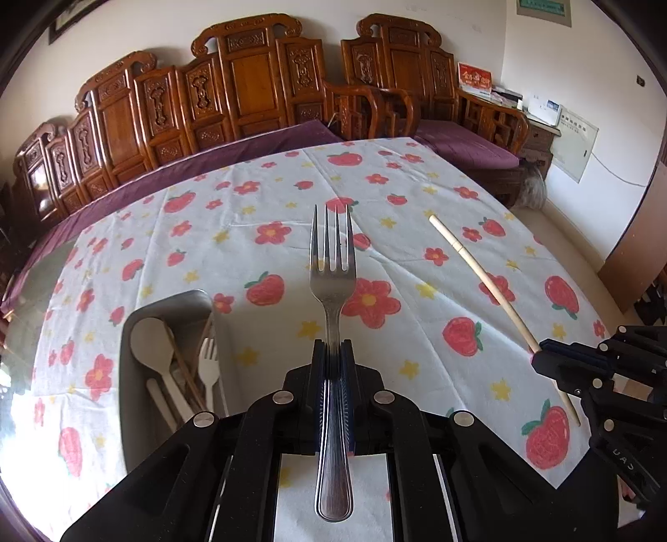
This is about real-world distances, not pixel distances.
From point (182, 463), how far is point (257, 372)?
197mm

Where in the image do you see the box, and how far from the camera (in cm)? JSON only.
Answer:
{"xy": [138, 317], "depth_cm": 22.8}

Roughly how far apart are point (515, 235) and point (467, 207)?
10.3 centimetres

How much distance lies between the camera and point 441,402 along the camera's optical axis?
0.699 ft

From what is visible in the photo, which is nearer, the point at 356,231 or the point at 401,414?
the point at 401,414

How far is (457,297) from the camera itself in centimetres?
28.9

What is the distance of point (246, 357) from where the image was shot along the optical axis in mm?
251

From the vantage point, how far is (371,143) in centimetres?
59.7

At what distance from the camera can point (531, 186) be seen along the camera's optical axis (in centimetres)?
118.1

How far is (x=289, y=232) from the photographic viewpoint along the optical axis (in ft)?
1.222

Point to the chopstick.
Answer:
[480,275]

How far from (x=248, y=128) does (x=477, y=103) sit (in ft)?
3.951

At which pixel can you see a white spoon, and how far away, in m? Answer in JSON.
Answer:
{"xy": [152, 344], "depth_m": 0.227}

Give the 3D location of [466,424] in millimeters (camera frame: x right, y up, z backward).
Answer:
(41, -43, -62)

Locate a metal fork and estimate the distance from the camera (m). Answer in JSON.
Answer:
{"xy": [333, 285], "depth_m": 0.143}

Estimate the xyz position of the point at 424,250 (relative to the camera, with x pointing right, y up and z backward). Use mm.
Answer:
(128, 47, -342)

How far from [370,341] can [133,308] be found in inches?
13.10

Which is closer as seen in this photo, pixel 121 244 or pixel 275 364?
pixel 275 364

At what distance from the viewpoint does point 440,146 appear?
2.626ft

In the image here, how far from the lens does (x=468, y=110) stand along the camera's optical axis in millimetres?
1056

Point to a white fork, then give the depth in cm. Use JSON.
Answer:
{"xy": [207, 363], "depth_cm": 23.0}

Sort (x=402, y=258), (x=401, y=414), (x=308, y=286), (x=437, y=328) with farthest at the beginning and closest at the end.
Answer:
(x=402, y=258)
(x=308, y=286)
(x=437, y=328)
(x=401, y=414)
